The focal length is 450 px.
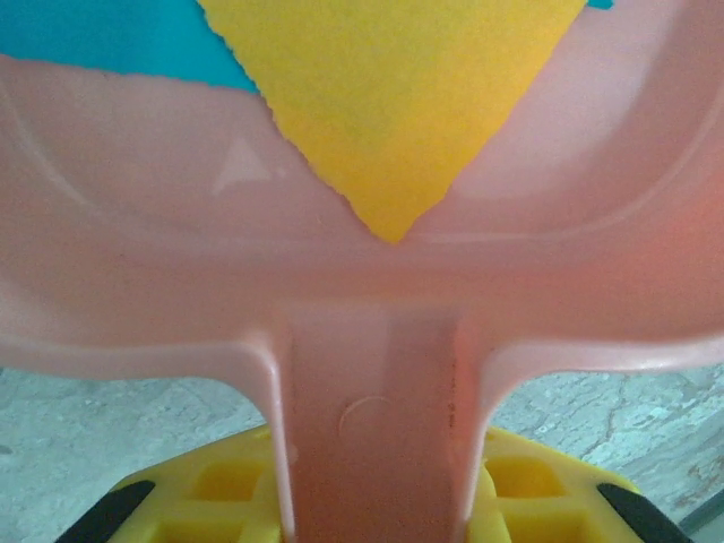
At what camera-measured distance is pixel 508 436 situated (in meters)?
0.07

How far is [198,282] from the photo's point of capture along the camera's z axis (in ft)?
0.22

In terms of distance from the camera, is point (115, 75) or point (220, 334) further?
point (115, 75)

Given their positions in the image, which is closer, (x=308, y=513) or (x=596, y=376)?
(x=308, y=513)

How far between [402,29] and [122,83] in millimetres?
48

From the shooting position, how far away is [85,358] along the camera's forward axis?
46 mm

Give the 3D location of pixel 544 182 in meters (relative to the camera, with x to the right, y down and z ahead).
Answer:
(0.032, -0.016, 0.080)

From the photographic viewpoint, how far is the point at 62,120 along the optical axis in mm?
75

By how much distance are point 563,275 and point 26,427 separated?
5.73 inches

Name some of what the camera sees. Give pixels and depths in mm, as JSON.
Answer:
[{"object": "orange scrap", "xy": [385, 103], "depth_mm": 75}, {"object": "teal scrap", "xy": [103, 34], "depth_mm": 71}]

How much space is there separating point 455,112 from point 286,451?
6.0cm

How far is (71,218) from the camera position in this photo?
0.07 meters

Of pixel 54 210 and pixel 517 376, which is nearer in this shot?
pixel 517 376

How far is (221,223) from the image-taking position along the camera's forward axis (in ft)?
0.27

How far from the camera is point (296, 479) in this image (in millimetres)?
60

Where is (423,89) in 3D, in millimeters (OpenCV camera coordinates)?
(9, -31, 75)

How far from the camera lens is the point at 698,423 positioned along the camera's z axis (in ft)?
0.51
